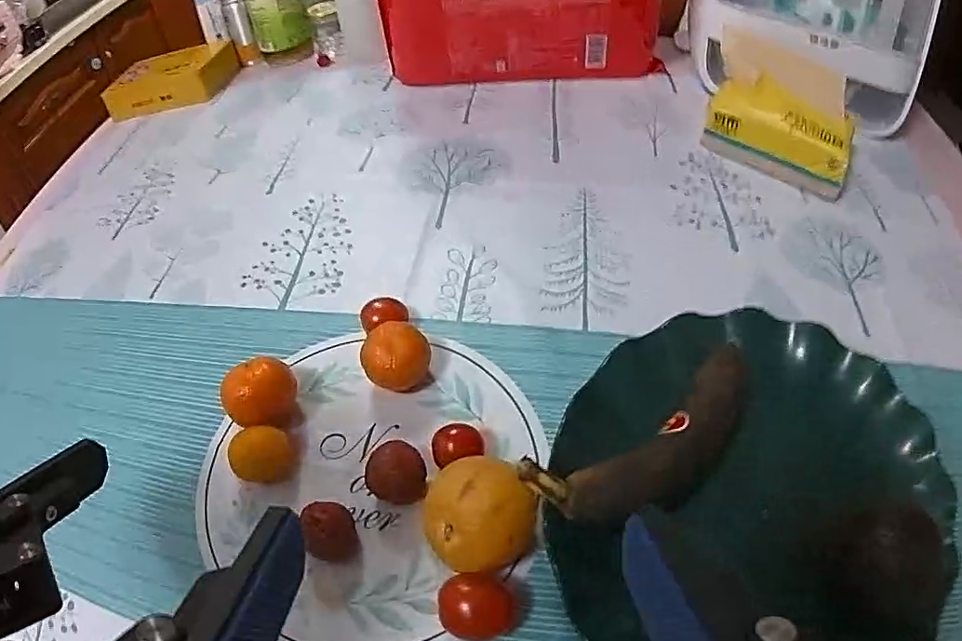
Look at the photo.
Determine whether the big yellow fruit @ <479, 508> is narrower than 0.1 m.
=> Yep
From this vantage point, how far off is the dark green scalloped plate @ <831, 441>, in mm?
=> ~278 mm
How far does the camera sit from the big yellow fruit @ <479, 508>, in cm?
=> ~23.9 cm
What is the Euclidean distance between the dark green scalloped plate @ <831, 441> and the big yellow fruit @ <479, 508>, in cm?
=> ~21.1 cm
